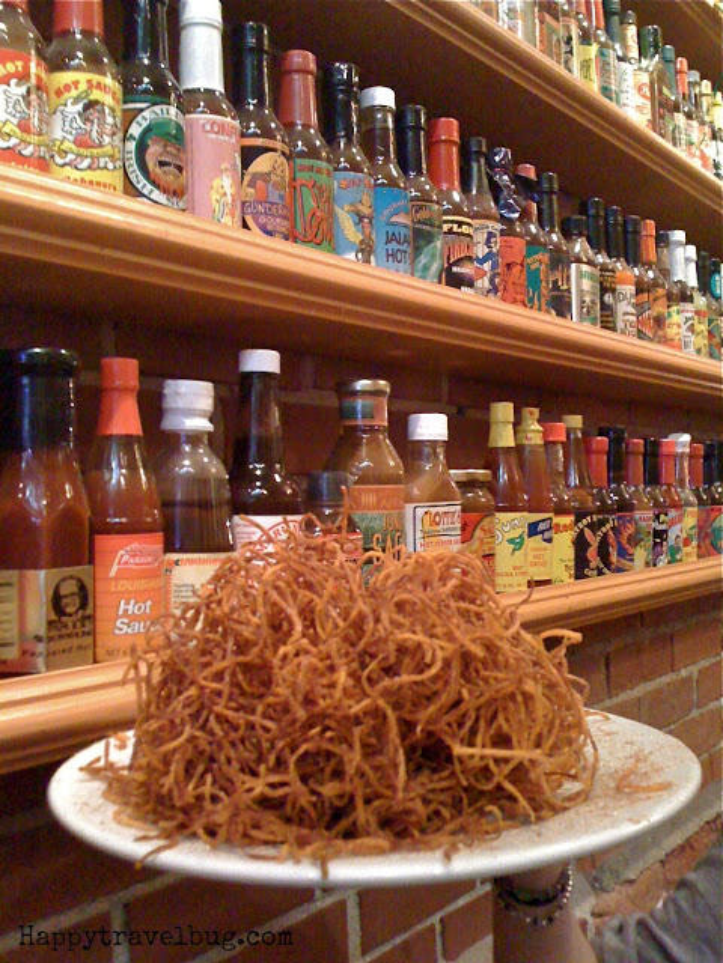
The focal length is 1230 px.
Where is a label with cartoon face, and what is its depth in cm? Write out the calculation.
Pixel: (86, 130)
Edges: (77, 71), (95, 187)
Span in the image = sqrt((95 - 77)**2 + (187 - 71)**2) = 117 px
True span ~ 6.7 cm
Distance = focal length * true span / span in the image = 1230 * 6.7 / 117 = 70.4 cm
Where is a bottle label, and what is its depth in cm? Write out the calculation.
Pixel: (125, 592)
Edges: (115, 658), (136, 534)
Span in the image = sqrt((136 - 115)**2 + (658 - 534)**2) = 126 px
True span ~ 7.2 cm
Distance = focal length * true span / span in the image = 1230 * 7.2 / 126 = 70.3 cm
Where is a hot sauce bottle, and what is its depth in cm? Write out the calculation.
Pixel: (122, 518)
Edges: (119, 358), (125, 653)
Span in the image = sqrt((125 - 119)**2 + (653 - 358)**2) = 295 px
True span ~ 17.4 cm
Distance = focal length * true span / span in the image = 1230 * 17.4 / 295 = 72.5 cm
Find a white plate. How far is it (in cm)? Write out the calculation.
Pixel: (419, 867)
Edges: (71, 831), (695, 790)
Span in the image = sqrt((695 - 71)**2 + (831 - 790)**2) = 625 px
True span ~ 26.3 cm
Distance = focal length * true span / span in the image = 1230 * 26.3 / 625 = 51.8 cm
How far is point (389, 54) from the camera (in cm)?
96.9
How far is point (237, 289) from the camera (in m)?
0.739
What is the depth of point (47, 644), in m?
0.669
